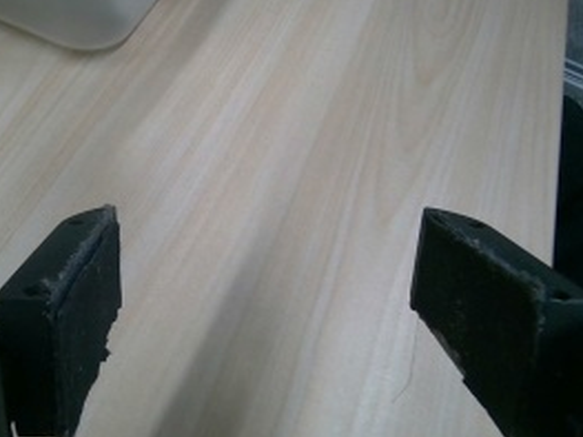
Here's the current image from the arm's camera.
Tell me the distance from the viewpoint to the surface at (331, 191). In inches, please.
7.7 inches

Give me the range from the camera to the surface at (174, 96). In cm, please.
19.9 centimetres

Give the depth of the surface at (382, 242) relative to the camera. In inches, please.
7.5 inches

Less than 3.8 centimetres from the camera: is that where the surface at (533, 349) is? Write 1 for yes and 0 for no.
0

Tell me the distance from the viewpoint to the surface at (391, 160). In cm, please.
21.2 centimetres

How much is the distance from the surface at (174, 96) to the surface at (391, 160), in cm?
9.6 centimetres

